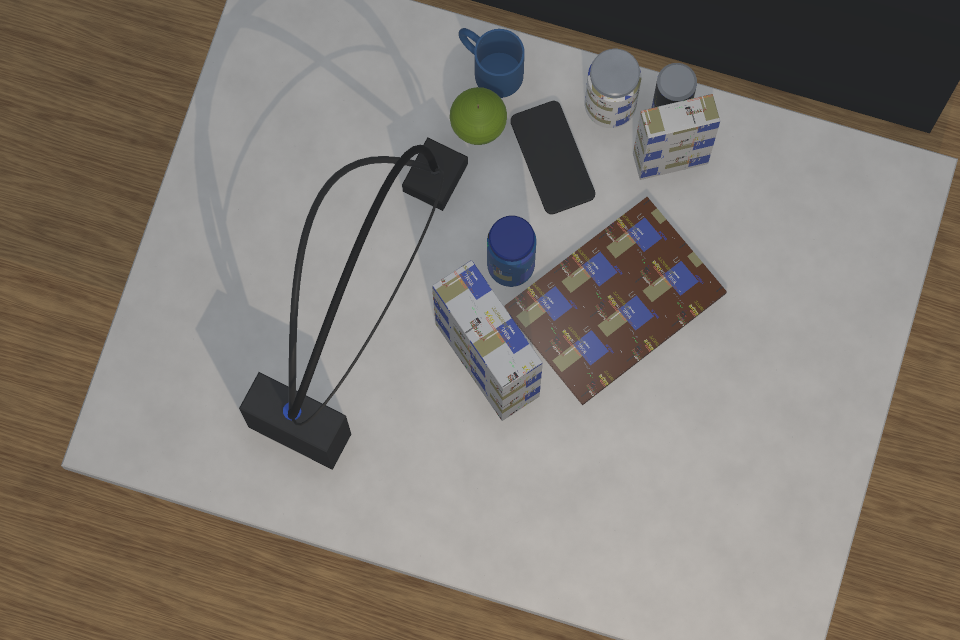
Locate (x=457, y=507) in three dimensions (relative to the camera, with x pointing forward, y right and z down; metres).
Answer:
(3.210, -0.030, 0.247)

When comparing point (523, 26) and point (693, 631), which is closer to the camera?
point (693, 631)

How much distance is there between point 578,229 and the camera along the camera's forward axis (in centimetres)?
330.0

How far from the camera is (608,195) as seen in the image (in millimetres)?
3311

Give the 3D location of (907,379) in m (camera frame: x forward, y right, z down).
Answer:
(3.930, 0.690, 0.096)

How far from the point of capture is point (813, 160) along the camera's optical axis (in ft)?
10.897

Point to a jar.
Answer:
(511, 251)

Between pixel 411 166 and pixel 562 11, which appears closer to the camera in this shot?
pixel 411 166

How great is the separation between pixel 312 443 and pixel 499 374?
0.856 ft

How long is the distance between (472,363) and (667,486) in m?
0.310

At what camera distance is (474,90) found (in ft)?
10.768

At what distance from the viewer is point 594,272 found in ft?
10.737

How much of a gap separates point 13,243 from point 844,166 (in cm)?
143.2

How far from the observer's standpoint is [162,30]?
160.49 inches

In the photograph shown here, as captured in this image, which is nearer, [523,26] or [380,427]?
[380,427]

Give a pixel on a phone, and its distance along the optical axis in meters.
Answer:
(552, 157), 3.315 meters

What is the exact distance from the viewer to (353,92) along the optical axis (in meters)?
3.347

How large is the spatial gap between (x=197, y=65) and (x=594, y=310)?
3.598 ft

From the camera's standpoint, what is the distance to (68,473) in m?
3.899
